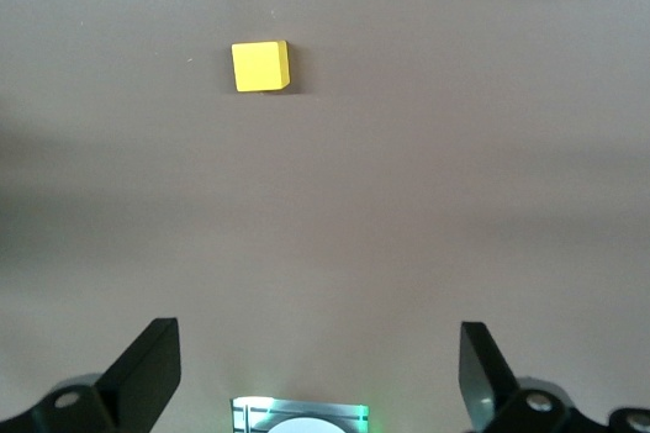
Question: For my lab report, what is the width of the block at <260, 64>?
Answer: Roughly 5.6cm.

